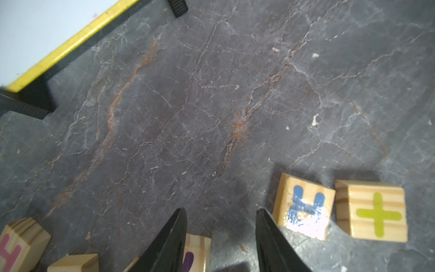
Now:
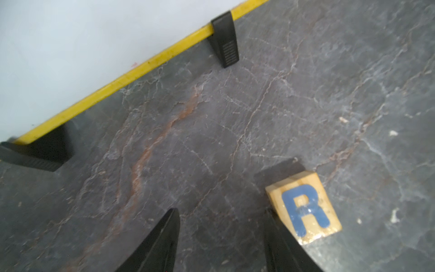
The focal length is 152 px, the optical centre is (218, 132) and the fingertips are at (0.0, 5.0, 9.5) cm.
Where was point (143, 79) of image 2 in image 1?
[110, 37]
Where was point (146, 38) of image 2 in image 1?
out of view
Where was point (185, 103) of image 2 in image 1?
[146, 52]
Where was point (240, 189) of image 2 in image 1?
[194, 116]
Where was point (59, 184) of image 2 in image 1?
[48, 132]
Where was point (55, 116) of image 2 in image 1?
[35, 65]
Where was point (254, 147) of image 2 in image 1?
[203, 81]
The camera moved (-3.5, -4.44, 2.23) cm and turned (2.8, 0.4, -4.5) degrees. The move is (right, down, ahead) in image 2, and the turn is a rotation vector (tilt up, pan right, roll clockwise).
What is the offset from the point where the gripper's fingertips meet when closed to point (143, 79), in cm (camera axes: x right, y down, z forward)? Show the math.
Match in image 1: (110, 37)
Lens distortion: small
Without the rotation = (110, 37) rotated by (-2.8, -0.4, 4.5) degrees = (119, 39)
Shift in y = 39 - 79 = -40 px
Pixels from centre = 39 - 132 = -93 px
Depth = (focal length * move down - pixels from centre * move ahead) / shift = (152 * (-4.44) - (-93) * 2.23) / (-40) = (-674.88 - (-207.39)) / (-40) = -467.49 / (-40) = 11.7 cm
Right of the camera ~ -5.8 cm
Down from the camera ~ -3.8 cm
From the fingertips = (right, down, depth) - fingertips = (-5.8, -3.8, 11.7) - (0.0, 5.0, 9.5) = (-5.8, -8.8, 2.2) cm
Between the fingers? no
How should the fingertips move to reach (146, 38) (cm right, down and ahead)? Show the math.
Match in image 1: out of view, so can't triangulate
Depth by eye ~ 8.6 cm
Right of the camera ~ -4.1 cm
Down from the camera ~ -5.0 cm
From the fingertips = (right, down, depth) - fingertips = (-4.1, -5.0, 8.6) - (0.0, 5.0, 9.5) = (-4.1, -10.0, -0.9) cm
Between the fingers? no
